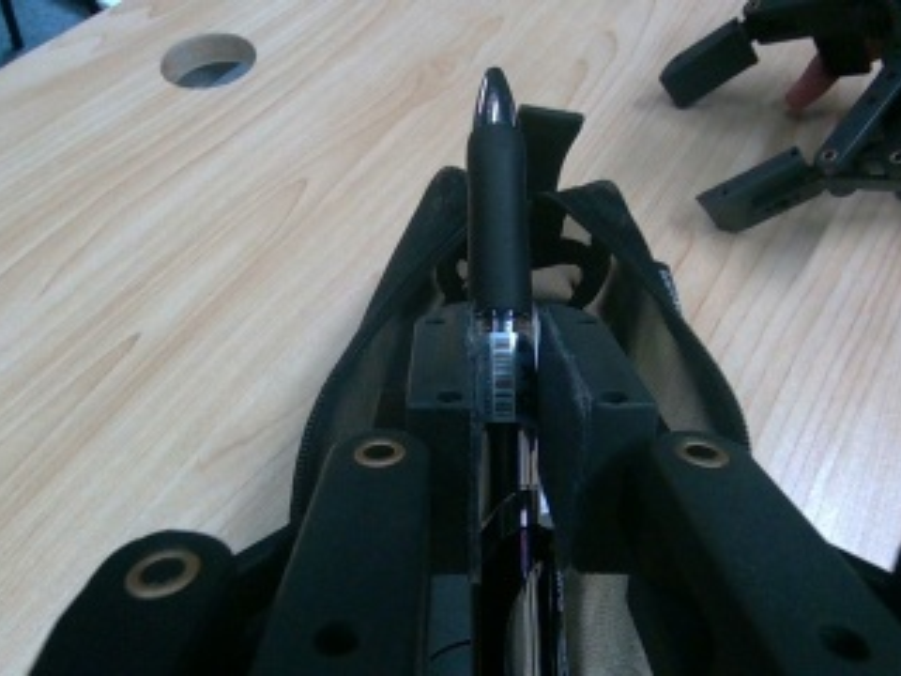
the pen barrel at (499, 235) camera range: 11 centimetres
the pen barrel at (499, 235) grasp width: 1 centimetre
